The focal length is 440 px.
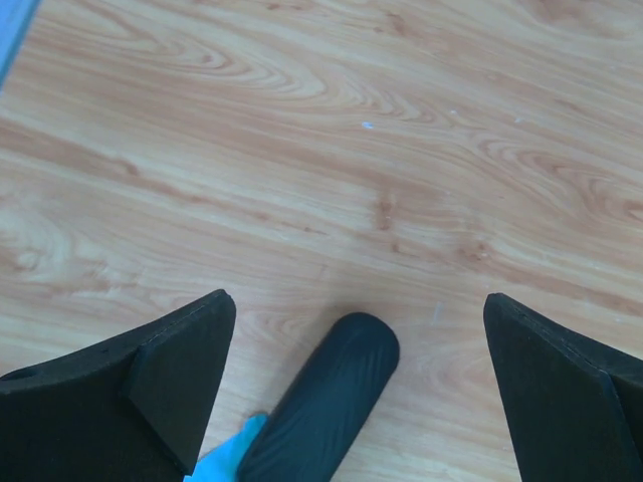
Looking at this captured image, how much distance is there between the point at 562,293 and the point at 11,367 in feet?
1.46

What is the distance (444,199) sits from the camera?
1.241 ft

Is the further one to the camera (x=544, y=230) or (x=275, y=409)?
(x=544, y=230)

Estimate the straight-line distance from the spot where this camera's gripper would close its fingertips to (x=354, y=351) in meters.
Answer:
0.18

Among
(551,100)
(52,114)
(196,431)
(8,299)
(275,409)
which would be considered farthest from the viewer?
(551,100)

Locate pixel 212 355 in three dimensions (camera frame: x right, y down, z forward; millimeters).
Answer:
(-32, 34, 132)

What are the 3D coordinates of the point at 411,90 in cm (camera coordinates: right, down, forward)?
(8.3, -13.8, 39.2)

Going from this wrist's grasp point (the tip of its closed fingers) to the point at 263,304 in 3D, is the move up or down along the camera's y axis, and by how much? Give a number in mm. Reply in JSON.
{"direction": "down", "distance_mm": 31}

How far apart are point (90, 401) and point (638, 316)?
0.45 meters

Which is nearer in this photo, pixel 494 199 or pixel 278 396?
pixel 278 396

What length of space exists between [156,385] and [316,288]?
0.26 meters

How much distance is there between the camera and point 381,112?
38.7 centimetres

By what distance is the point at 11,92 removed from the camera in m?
0.37

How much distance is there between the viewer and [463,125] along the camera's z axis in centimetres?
39.1

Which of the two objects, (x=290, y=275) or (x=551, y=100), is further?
(x=551, y=100)

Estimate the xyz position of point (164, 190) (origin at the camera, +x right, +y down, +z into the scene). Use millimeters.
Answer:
(-126, -41, 363)

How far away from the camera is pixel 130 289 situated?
0.35 m

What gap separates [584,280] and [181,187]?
363 millimetres

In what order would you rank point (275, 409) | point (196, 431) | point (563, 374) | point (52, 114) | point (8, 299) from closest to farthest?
point (563, 374), point (196, 431), point (275, 409), point (8, 299), point (52, 114)

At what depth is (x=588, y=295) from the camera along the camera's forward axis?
373mm

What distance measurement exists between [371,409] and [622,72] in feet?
1.35

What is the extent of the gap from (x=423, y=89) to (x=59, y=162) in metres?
0.31

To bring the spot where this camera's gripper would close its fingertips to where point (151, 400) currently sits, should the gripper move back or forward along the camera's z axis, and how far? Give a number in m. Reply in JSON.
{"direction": "back", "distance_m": 0.053}

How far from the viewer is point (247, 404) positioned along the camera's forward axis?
0.34m

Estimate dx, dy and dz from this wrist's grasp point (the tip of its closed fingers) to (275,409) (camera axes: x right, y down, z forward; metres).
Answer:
(-0.046, 0.103, 0.171)

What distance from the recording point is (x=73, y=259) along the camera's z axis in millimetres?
349

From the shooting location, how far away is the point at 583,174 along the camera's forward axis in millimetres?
392
